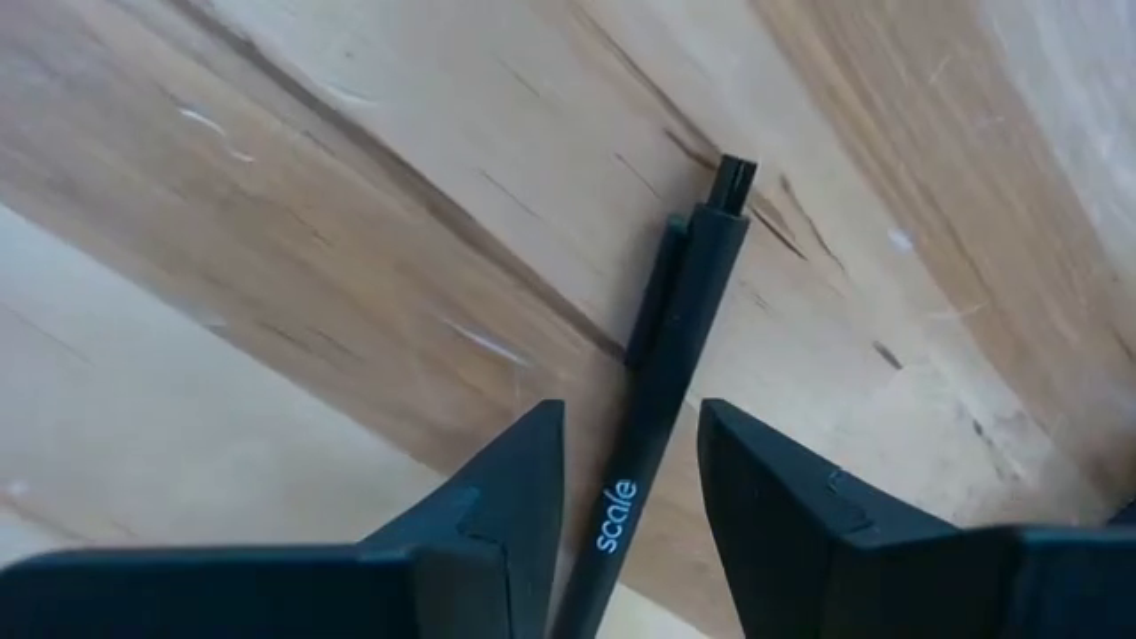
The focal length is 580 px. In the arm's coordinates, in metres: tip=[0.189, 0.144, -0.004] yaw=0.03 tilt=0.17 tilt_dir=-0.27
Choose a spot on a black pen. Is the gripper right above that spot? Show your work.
Black pen: at (661, 380)
Where the gripper would land: (628, 407)
Error right in the image ≈ 0.005 m
Error up in the image ≈ 0.006 m
Image right, in the arm's axes = (cos(yaw), sin(yaw)) = (cos(0.03), sin(0.03)) = (1.000, 0.030)
Image up, in the arm's axes = (-sin(yaw), cos(yaw)) = (-0.030, 1.000)
Move = error right × image right + error up × image up = 0.005 × (1.000, 0.030) + 0.006 × (-0.030, 1.000) = (0.005, 0.006) m
Target = tip + move = (0.189, 0.144) + (0.005, 0.006) = (0.194, 0.150) m
Length of the move = √(0.005² + 0.006²) = 0.008 m
Lined up (within 0.02 m)? 0.008 < 0.02, so yes
